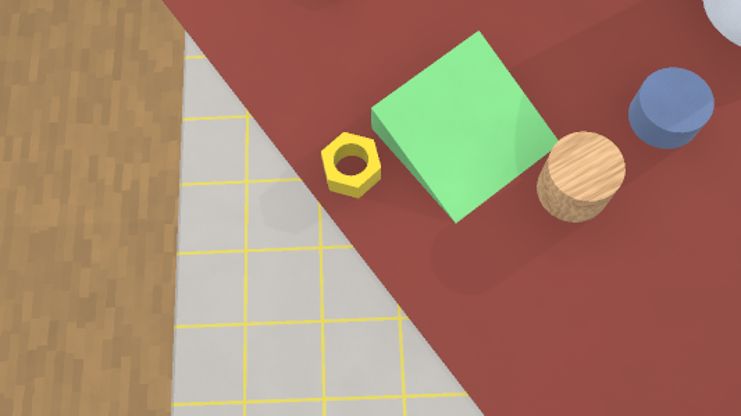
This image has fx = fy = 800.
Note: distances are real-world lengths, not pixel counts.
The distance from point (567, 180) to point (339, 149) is 13.2 cm.
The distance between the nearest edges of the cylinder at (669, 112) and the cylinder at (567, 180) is 3.3 cm.
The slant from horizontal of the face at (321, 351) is 0 deg.
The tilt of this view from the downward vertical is 21 deg.
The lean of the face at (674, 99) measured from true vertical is 90 deg.
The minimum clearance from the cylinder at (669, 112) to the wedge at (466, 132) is 4.5 cm.
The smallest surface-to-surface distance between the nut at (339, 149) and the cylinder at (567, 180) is 9.3 cm.
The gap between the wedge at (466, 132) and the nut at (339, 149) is 0.9 cm.
